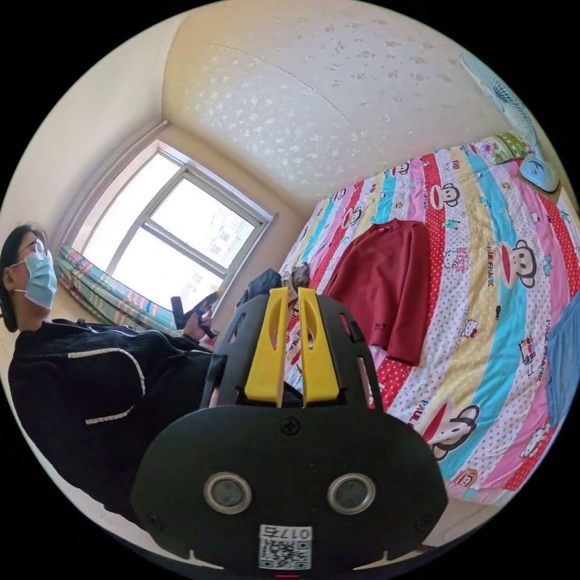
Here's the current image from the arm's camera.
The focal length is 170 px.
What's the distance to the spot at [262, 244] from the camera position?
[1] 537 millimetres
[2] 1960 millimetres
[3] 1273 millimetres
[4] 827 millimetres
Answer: 2
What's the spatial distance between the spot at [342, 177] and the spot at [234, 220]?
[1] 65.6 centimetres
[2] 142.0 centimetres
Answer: 2
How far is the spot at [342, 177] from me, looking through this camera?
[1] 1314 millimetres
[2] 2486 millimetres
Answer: 1
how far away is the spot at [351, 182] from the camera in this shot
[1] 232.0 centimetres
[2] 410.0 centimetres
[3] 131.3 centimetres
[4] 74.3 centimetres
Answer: 3
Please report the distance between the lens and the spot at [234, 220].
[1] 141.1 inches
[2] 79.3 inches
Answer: 2
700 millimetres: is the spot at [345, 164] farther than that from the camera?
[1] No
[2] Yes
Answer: 2
